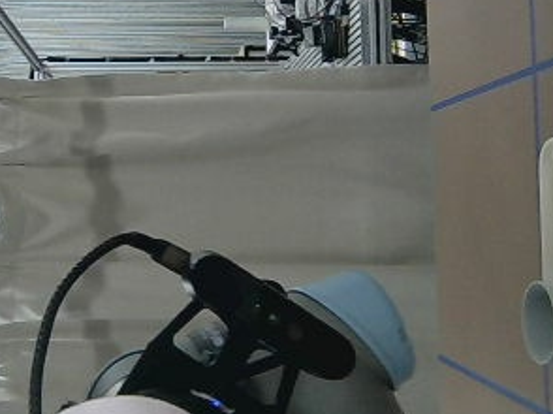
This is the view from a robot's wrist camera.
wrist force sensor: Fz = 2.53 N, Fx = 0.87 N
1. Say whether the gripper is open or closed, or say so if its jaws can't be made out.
Can't tell; no jaws clearly visible
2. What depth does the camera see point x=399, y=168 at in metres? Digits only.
2.04
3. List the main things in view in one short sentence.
A black camera-like device on a bracket with a cable, a robot arm with a light blue cap, a greyish sheet, a brown surface with blue lines, and some metal equipment are in view.
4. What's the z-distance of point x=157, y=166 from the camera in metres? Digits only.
1.98
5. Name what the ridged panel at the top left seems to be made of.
Corrugated metal, it seems
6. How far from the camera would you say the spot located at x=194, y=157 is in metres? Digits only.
1.98
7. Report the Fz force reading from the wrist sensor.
2.53 N
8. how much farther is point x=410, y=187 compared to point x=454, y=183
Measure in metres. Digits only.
0.70
